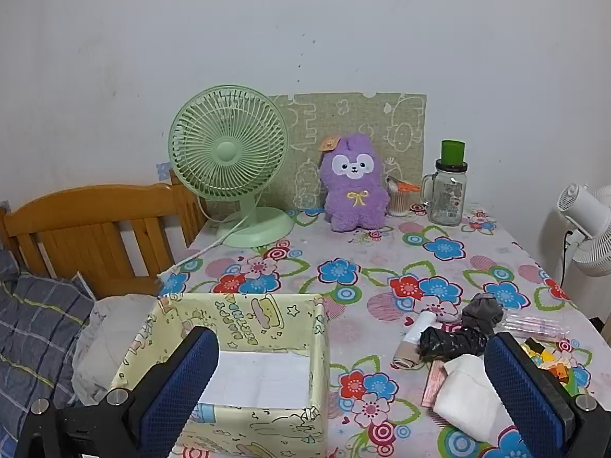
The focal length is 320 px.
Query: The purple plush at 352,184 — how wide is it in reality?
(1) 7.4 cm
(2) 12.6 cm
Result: (2) 12.6 cm
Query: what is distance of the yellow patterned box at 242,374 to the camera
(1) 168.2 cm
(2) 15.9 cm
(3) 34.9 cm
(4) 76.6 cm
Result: (3) 34.9 cm
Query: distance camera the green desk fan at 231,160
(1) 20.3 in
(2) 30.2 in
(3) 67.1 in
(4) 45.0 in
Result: (1) 20.3 in
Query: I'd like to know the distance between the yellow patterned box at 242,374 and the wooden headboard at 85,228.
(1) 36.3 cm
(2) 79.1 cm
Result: (2) 79.1 cm
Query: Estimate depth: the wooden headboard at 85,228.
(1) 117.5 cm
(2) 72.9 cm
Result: (2) 72.9 cm
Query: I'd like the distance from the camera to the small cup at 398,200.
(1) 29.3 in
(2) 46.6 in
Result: (1) 29.3 in
